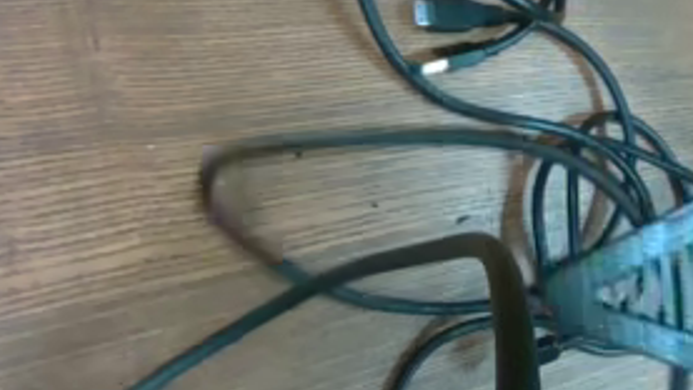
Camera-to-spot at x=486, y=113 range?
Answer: 37 cm
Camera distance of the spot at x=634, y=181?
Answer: 40 cm
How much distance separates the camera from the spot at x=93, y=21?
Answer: 31 cm
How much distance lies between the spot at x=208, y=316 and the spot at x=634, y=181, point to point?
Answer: 22 cm
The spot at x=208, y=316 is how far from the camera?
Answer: 32 cm
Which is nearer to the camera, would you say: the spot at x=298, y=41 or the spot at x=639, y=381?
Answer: The spot at x=298, y=41
